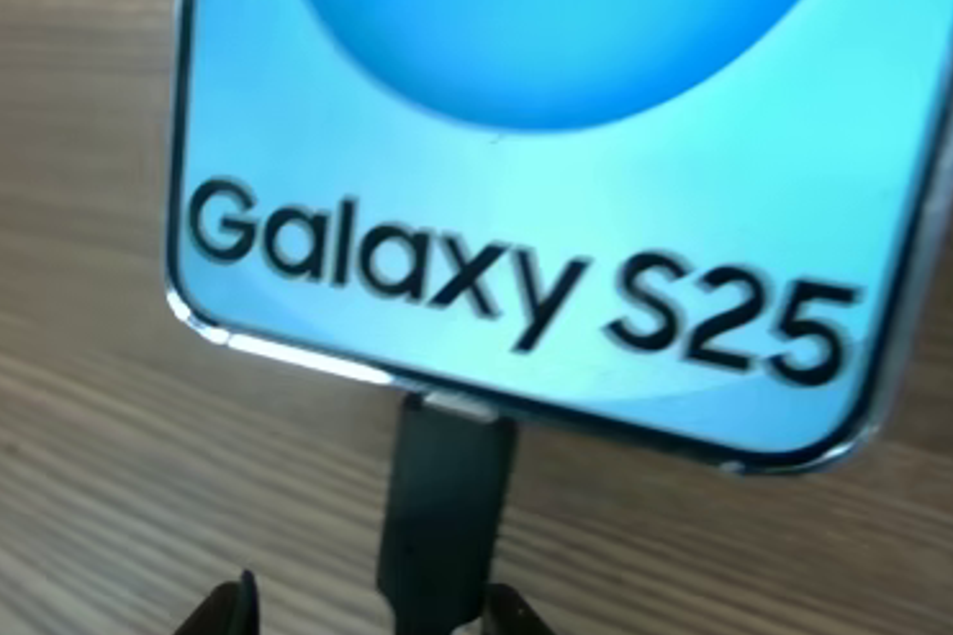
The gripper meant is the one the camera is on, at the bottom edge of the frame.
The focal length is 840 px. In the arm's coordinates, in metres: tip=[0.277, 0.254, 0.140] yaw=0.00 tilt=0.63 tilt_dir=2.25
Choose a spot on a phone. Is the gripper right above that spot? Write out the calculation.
Phone: at (584, 91)
Where the gripper would land: (593, 468)
Error right in the image ≈ 0.028 m
Error up in the image ≈ 0.053 m
Image right, in the arm's axes = (cos(yaw), sin(yaw)) = (cos(0.00), sin(0.00)) = (1.000, 0.000)
Image up, in the arm's axes = (-sin(yaw), cos(yaw)) = (0.000, 1.000)
Move = error right × image right + error up × image up = 0.028 × (1.000, 0.000) + 0.053 × (0.000, 1.000) = (0.028, 0.053) m
Goal = tip + move = (0.277, 0.254) + (0.028, 0.053) = (0.305, 0.307) m
Length of the move = √(0.028² + 0.053²) = 0.060 m
Lined up (within 0.02 m)? 0.060 ≥ 0.02, so no
